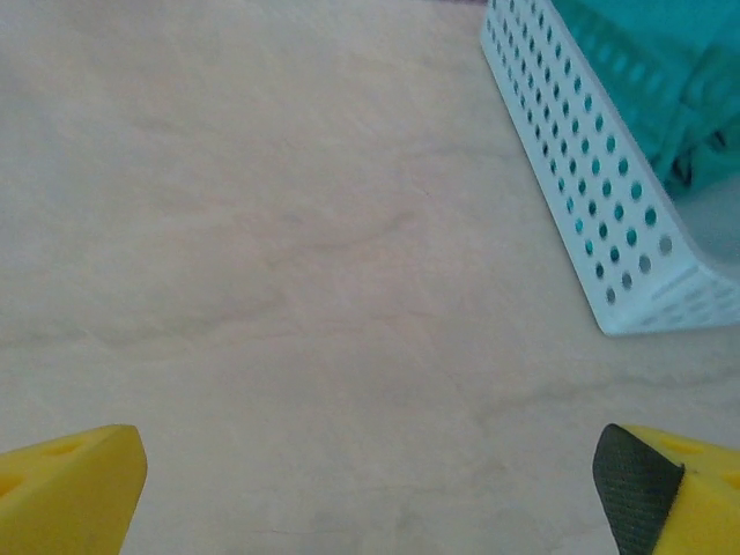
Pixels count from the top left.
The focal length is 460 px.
The spot at pixel (562, 335) to the spot at pixel (222, 207), how far (inches)? Answer: 8.2
Which one is more in the foreground, the spot at pixel (293, 449) or the spot at pixel (349, 154)? Answer: spot at pixel (293, 449)
Quick one: depth of the spot at pixel (679, 463) (inches)? Answer: 2.8
Work out how far the spot at pixel (562, 335) is from the camera's viewpoint. (in inches) Answer: 9.7
